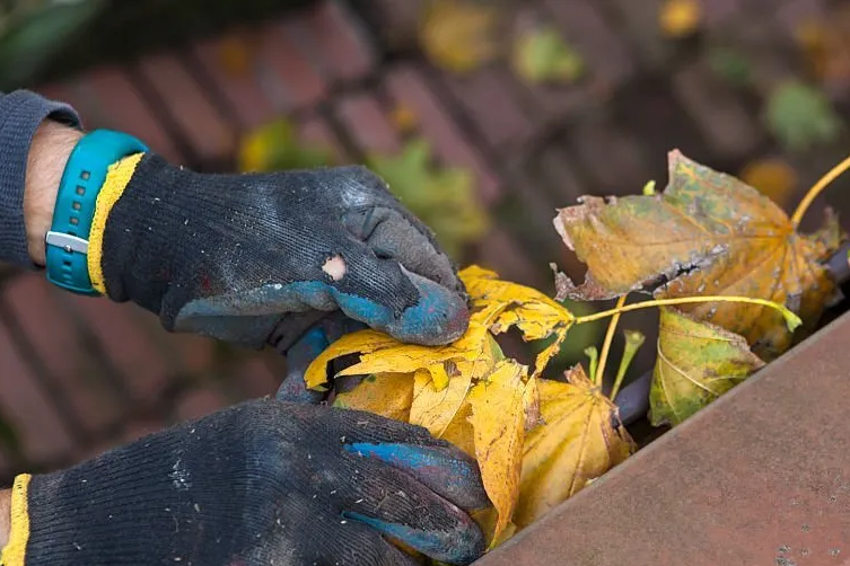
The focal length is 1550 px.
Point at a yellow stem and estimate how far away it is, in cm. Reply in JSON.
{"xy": [693, 300], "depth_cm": 64.1}
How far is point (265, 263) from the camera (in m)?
0.649
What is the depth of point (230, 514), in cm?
59.0
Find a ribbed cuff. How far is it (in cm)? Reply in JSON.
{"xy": [0, 179], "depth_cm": 67.6}
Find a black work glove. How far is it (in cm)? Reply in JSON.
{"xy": [246, 524], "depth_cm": 58.6}
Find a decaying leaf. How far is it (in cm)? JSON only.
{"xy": [701, 251], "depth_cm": 65.7}
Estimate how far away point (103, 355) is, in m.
0.981
